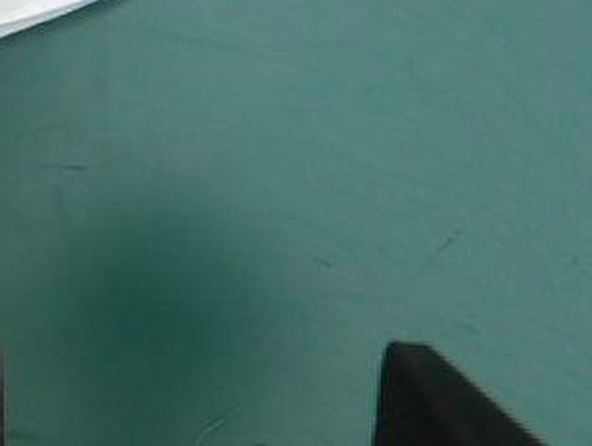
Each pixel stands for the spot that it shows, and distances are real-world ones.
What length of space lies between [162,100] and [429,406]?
18.8 centimetres

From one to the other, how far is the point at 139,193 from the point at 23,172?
0.035 m

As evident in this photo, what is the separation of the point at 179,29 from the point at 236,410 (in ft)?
0.372

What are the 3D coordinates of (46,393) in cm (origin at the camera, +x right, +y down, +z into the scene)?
(-7.1, 4.9, 26.8)

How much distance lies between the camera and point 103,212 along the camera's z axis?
272mm

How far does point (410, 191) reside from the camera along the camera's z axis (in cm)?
28.7

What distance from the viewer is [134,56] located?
0.274m

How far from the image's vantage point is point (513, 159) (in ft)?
0.961

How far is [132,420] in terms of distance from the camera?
0.272 metres

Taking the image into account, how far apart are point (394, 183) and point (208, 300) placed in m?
0.066

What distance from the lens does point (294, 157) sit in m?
0.282

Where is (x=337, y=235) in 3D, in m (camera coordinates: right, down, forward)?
(0.012, 0.004, 0.283)

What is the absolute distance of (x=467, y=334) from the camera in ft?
0.948

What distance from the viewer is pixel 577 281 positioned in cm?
29.5

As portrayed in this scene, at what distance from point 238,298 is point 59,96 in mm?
80

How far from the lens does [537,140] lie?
29.4cm

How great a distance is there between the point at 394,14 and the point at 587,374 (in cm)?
12.0

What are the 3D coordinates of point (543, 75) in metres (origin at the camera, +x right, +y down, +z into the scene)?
(0.074, -0.045, 0.295)
